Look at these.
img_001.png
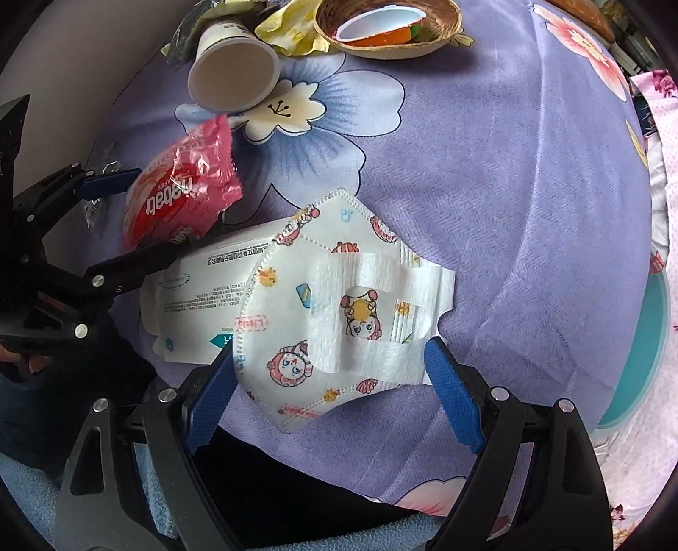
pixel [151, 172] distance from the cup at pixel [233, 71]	8.0 cm
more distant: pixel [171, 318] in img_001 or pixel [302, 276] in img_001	pixel [171, 318] in img_001
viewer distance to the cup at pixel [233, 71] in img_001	11.4 cm
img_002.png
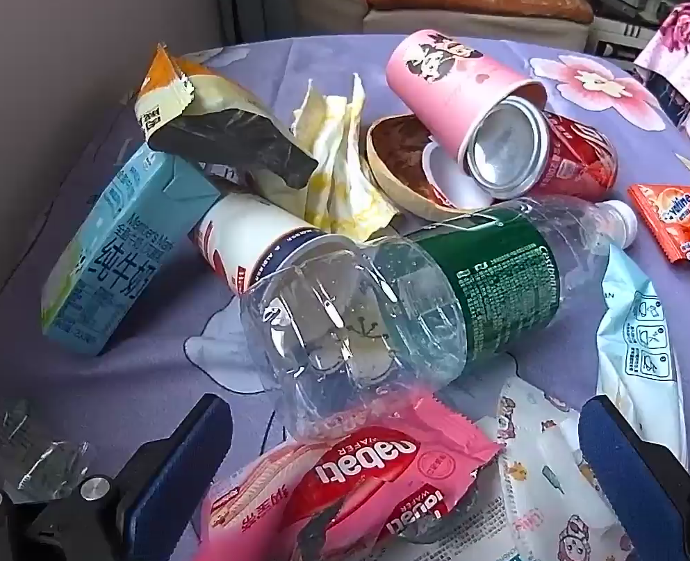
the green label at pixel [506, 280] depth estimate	14.9 cm
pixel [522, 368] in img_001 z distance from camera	11.2 cm
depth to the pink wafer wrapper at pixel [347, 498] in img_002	11.4 cm
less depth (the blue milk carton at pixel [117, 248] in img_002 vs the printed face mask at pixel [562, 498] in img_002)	the printed face mask
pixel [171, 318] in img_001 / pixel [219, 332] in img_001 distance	3.9 cm
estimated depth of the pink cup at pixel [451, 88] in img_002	21.7 cm
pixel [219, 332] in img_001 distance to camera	12.1 cm
